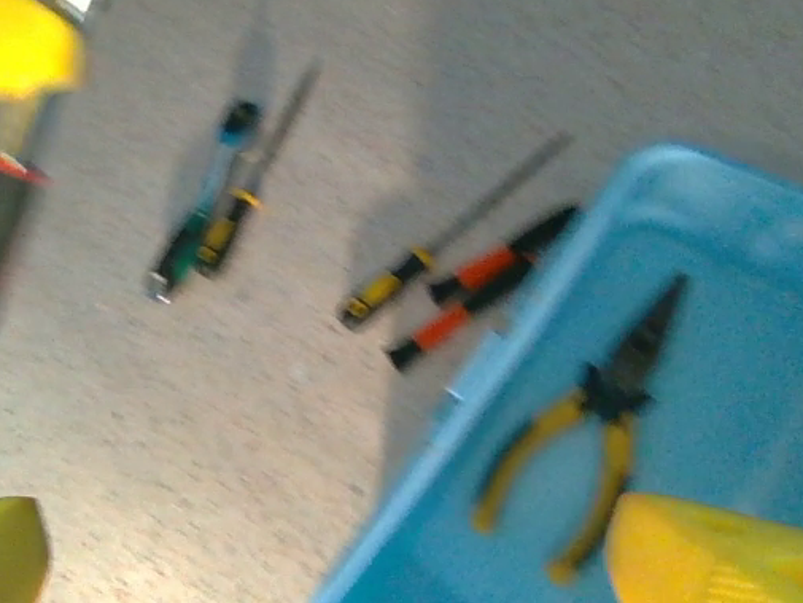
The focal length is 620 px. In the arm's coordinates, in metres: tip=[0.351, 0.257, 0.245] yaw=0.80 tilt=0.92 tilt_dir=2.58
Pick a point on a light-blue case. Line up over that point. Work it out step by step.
Light-blue case: at (744, 309)
Where the gripper would land: (451, 567)
Gap right in the image: about 0.151 m
Gap up in the image: about 0.112 m
Image right, in the arm's axes = (cos(yaw), sin(yaw)) = (cos(0.80), sin(0.80)) = (0.697, 0.717)
Image up, in the arm's axes = (-sin(yaw), cos(yaw)) = (-0.717, 0.697)
Move = gap right * image right + gap up * image up = 0.151 * (0.697, 0.717) + 0.112 * (-0.717, 0.697) = (0.025, 0.186) m
New position = tip + move = (0.351, 0.257) + (0.025, 0.186) = (0.376, 0.443) m
Distance to move = sqrt(0.025^2 + 0.186^2) = 0.188 m
Already lined up (within 0.02 m)? 0.188 >= 0.02, so no
